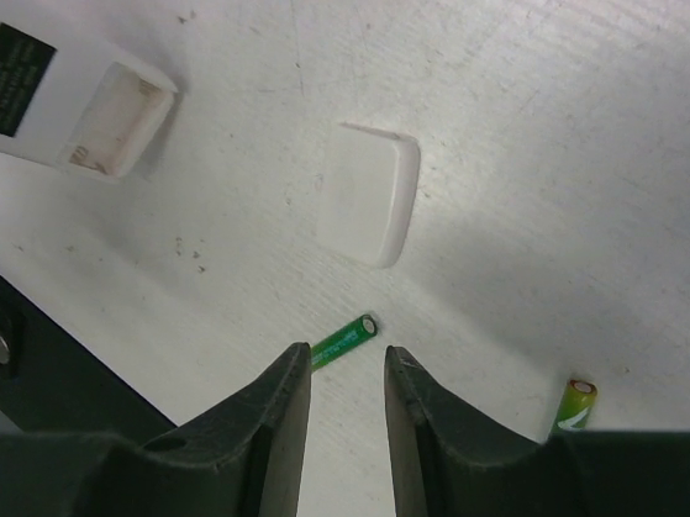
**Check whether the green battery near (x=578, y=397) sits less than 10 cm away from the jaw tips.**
yes

